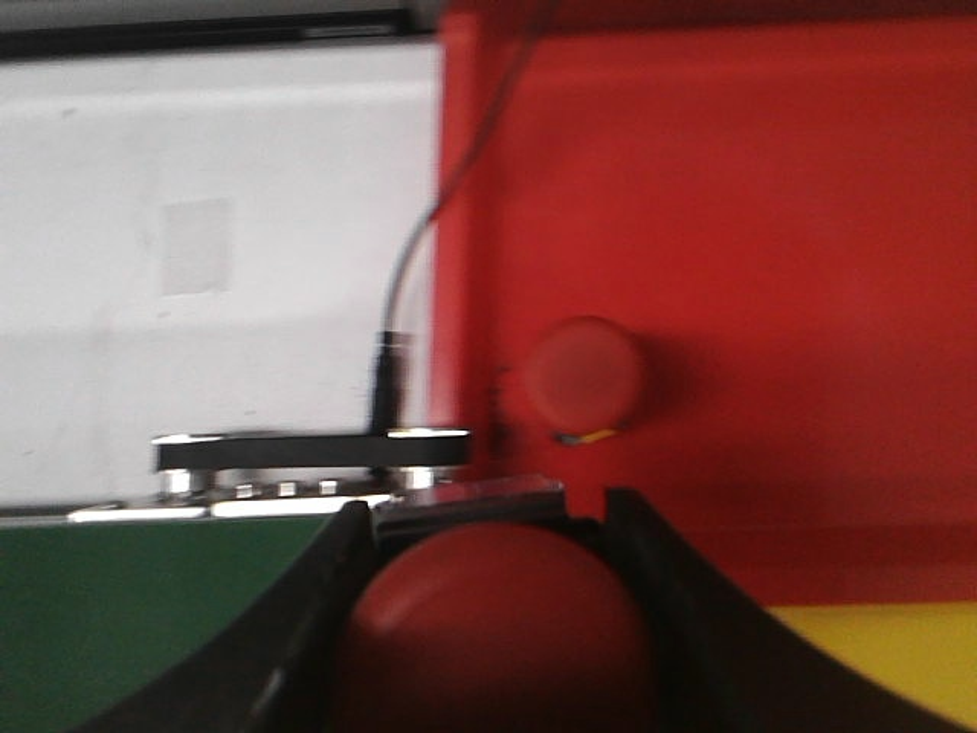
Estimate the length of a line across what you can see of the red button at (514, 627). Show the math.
Actual size: about 3.4 cm
Endpoints: (348, 627), (643, 627)
Apparent size = 643 - 348 = 295 px
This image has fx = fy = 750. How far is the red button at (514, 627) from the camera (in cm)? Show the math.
Depth = focal length * actual size / apparent size = 750 * 3.4 / 295 = 8.6 cm
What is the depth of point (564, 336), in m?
0.232
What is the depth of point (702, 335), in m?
0.307
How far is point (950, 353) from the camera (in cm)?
30.0
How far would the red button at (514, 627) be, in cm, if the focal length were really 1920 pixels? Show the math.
Depth = focal length * actual size / apparent size = 1920 * 3.4 / 295 = 22.1 cm
